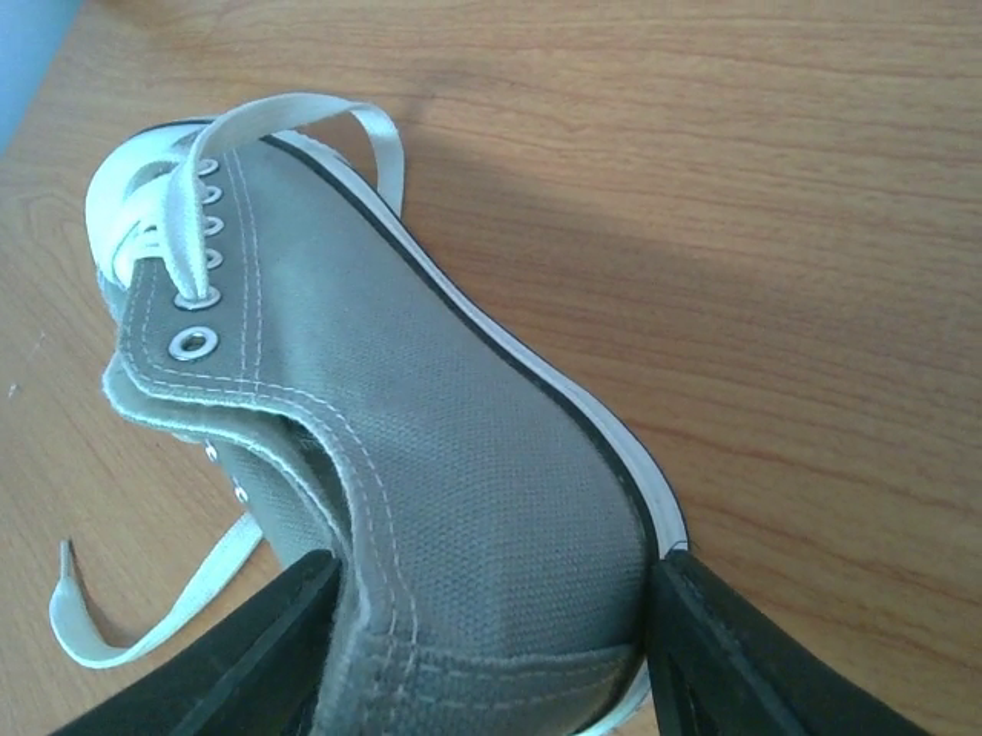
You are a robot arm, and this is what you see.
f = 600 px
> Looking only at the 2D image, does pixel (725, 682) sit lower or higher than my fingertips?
Lower.
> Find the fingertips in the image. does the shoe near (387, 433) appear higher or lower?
Higher.
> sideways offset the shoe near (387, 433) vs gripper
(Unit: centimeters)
Left: 1.6 cm.
